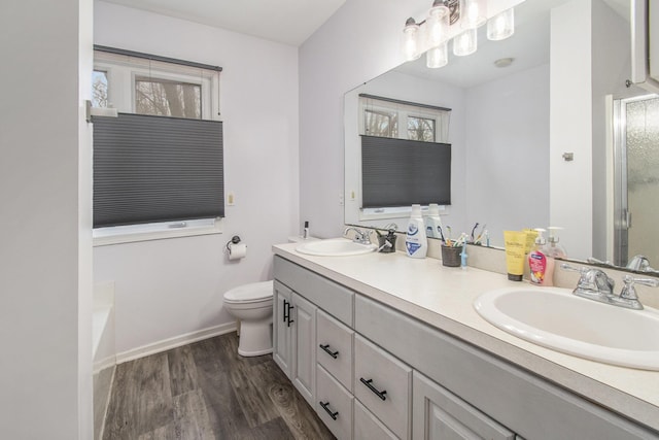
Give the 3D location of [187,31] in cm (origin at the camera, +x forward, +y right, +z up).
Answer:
(239, -114, 152)

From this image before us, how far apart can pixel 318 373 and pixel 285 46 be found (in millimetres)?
2802

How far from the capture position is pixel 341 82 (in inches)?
90.6

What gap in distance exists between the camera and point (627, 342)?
0.79 m

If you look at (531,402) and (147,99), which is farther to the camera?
(147,99)

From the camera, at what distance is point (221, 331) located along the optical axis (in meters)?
2.61

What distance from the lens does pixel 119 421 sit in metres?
1.60

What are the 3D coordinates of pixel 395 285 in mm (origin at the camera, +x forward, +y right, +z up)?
(1101, 247, -245)

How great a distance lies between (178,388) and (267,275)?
3.79ft

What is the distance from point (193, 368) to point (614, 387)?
2283 mm

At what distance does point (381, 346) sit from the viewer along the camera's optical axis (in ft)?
3.51

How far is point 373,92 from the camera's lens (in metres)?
1.99

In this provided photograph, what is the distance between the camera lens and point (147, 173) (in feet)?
7.36

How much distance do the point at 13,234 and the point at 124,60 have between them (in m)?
2.02

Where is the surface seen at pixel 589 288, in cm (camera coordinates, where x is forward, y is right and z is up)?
(90, 79, -21)

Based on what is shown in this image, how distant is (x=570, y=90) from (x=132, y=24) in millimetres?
2761

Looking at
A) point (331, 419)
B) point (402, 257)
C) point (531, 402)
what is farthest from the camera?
point (402, 257)

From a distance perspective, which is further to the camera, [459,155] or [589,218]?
[459,155]

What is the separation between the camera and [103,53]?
210 cm

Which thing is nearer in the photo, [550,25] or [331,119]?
[550,25]

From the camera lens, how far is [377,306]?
108 cm

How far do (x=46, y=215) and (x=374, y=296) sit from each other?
39.5 inches

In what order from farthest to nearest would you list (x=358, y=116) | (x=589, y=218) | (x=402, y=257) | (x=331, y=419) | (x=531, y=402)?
(x=358, y=116) > (x=402, y=257) > (x=331, y=419) > (x=589, y=218) > (x=531, y=402)
